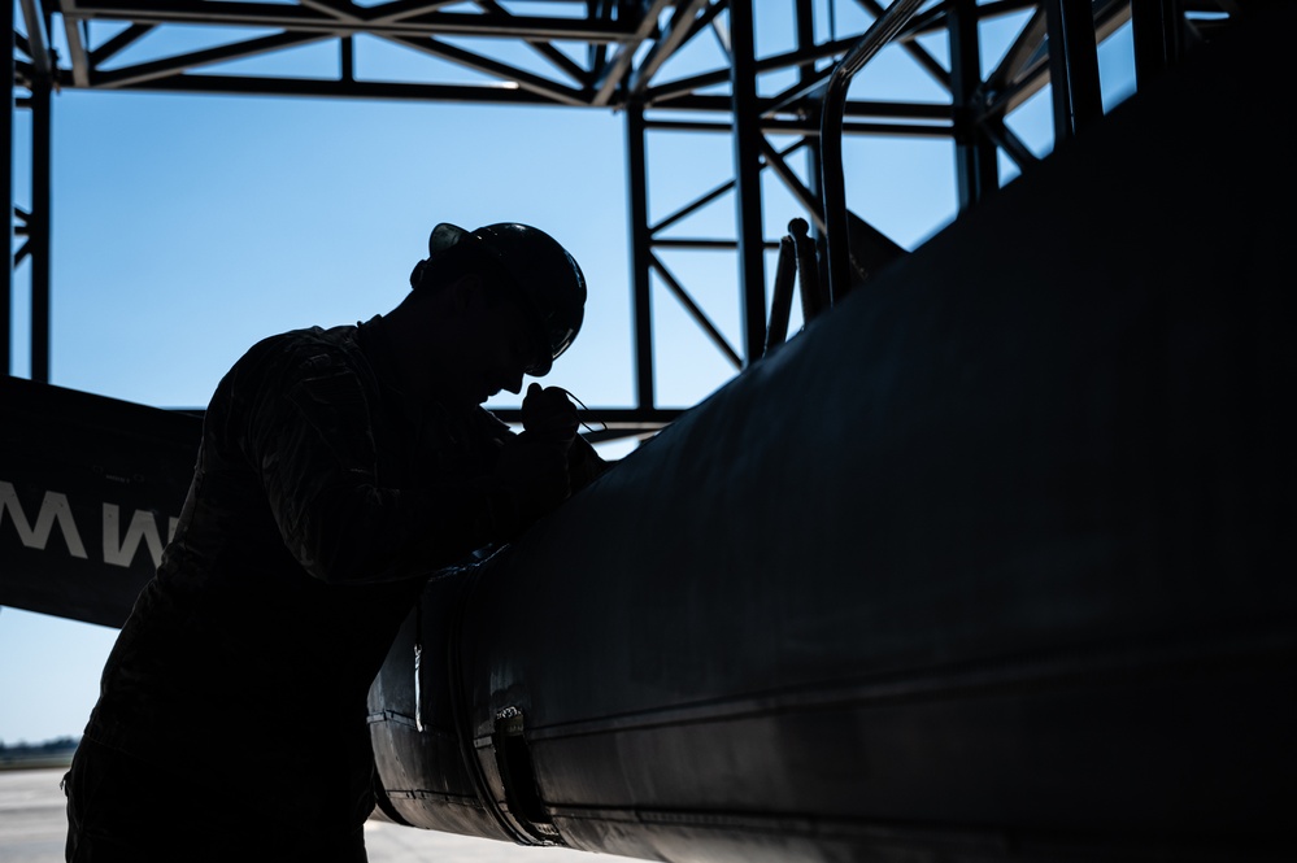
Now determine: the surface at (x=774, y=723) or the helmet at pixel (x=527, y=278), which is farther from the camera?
The helmet at pixel (x=527, y=278).
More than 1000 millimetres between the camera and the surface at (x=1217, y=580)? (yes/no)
Yes.
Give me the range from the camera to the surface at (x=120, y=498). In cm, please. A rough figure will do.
477 centimetres.
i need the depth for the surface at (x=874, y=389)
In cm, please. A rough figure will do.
224 centimetres.
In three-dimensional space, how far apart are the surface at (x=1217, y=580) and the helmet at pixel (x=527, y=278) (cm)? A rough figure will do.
162 centimetres.
